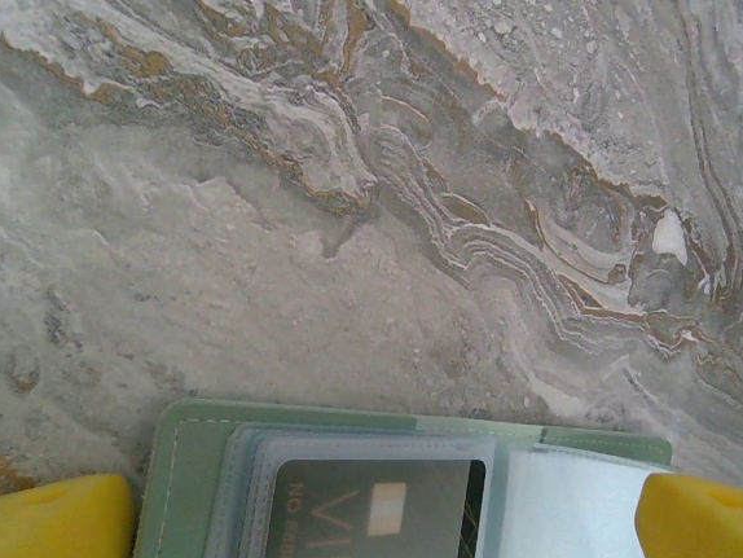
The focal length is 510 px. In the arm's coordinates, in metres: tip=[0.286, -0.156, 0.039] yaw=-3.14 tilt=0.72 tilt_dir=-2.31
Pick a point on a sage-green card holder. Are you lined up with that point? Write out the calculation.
Sage-green card holder: at (190, 458)
Spot straight below the gripper: (349, 484)
Gap right in the picture ≈ -0.031 m
Gap up in the picture ≈ 0.007 m
Picture right, in the arm's axes = (cos(yaw), sin(yaw)) = (cos(-3.14), sin(-3.14)) = (-1.000, -0.002)
Picture up, in the arm's axes = (-sin(yaw), cos(yaw)) = (0.002, -1.000)
Move = gap right * picture right + gap up * picture up = -0.031 * (-1.000, -0.002) + 0.007 * (0.002, -1.000) = (0.031, -0.007) m
New position = tip + move = (0.286, -0.156) + (0.031, -0.007) = (0.317, -0.163) m
Distance to move = sqrt(0.031^2 + (-0.007)^2) = 0.032 m
Lined up (within 0.02 m)? 0.032 >= 0.02, so no
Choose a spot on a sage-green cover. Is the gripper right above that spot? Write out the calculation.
Sage-green cover: at (196, 427)
Spot straight below the gripper: (349, 484)
Gap right in the picture ≈ -0.029 m
Gap up in the picture ≈ 0.013 m
Picture right, in the arm's axes = (cos(yaw), sin(yaw)) = (cos(-3.14), sin(-3.14)) = (-1.000, -0.002)
Picture up, in the arm's axes = (-sin(yaw), cos(yaw)) = (0.002, -1.000)
Move = gap right * picture right + gap up * picture up = -0.029 * (-1.000, -0.002) + 0.013 * (0.002, -1.000) = (0.029, -0.013) m
New position = tip + move = (0.286, -0.156) + (0.029, -0.013) = (0.315, -0.169) m
Distance to move = sqrt(0.029^2 + (-0.013)^2) = 0.032 m
Lined up (within 0.02 m)? 0.032 >= 0.02, so no
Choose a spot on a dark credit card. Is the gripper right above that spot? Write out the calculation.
Dark credit card: at (372, 540)
Spot straight below the gripper: (349, 484)
Gap right in the picture ≈ 0.006 m
Gap up in the picture ≈ -0.013 m
Picture right, in the arm's axes = (cos(yaw), sin(yaw)) = (cos(-3.14), sin(-3.14)) = (-1.000, -0.002)
Picture up, in the arm's axes = (-sin(yaw), cos(yaw)) = (0.002, -1.000)
Move = gap right * picture right + gap up * picture up = 0.006 * (-1.000, -0.002) + (-0.013) * (0.002, -1.000) = (-0.006, 0.013) m
New position = tip + move = (0.286, -0.156) + (-0.006, 0.013) = (0.280, -0.143) m
Distance to move = sqrt((-0.006)^2 + 0.013^2) = 0.014 m
Lined up (within 0.02 m)? 0.014 < 0.02, so yes
